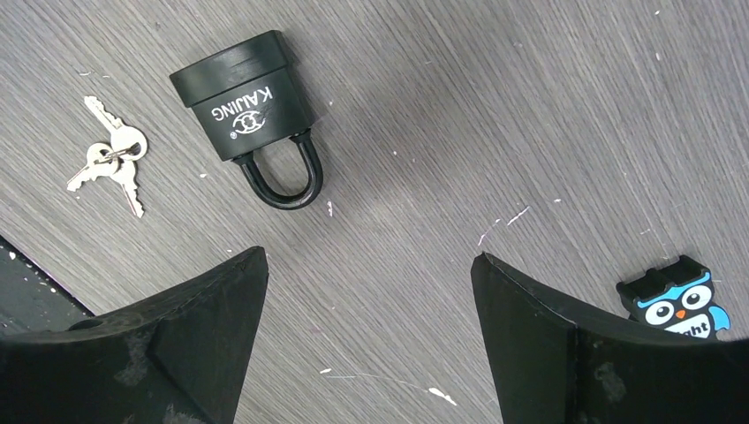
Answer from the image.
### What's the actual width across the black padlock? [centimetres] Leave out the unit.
5.2

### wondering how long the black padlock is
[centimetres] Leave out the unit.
8.7

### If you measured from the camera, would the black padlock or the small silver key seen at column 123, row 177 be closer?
black padlock

